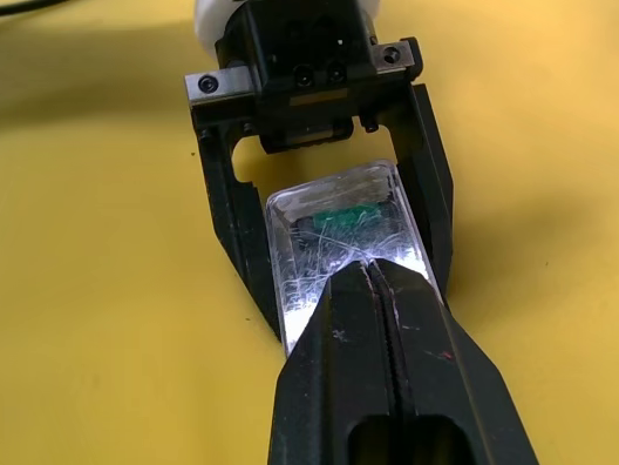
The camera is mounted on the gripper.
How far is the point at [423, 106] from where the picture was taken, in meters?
0.150 meters
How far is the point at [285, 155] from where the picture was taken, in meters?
0.179 meters
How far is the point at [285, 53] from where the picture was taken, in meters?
0.128 meters
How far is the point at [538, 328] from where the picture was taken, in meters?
0.137 meters
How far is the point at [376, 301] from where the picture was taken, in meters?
0.074 meters
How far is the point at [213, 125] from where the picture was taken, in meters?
0.140 meters
